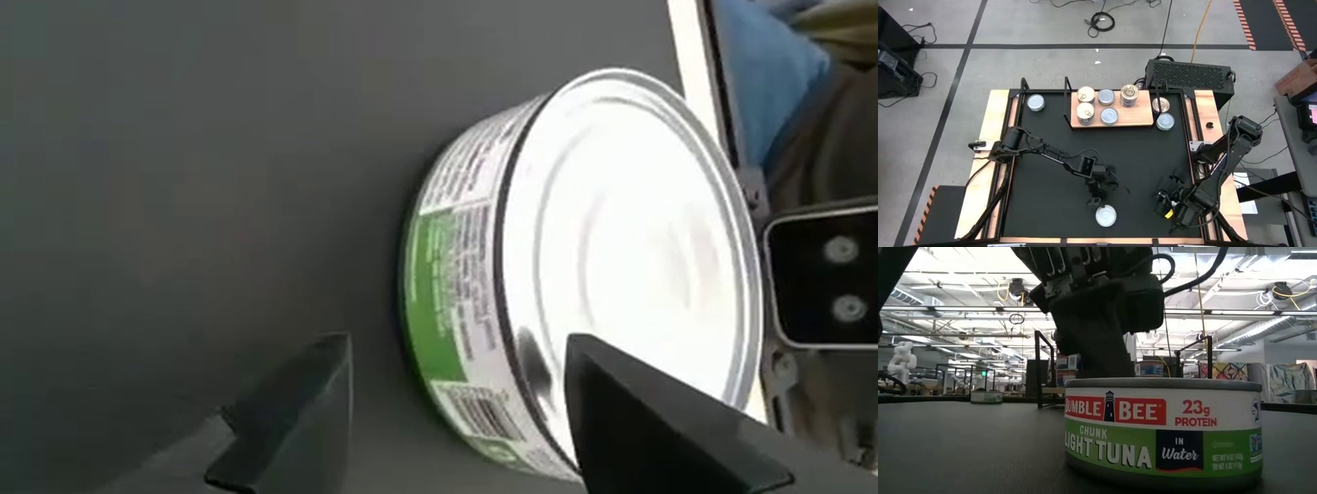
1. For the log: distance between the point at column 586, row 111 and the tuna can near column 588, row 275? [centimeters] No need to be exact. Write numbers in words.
Three centimetres
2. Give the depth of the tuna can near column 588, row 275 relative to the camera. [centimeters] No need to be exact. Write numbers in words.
Twelve centimetres
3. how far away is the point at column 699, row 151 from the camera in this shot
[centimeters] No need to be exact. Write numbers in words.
Fifteen centimetres
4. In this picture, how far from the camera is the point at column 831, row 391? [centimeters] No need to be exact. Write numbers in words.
Twenty-two centimetres
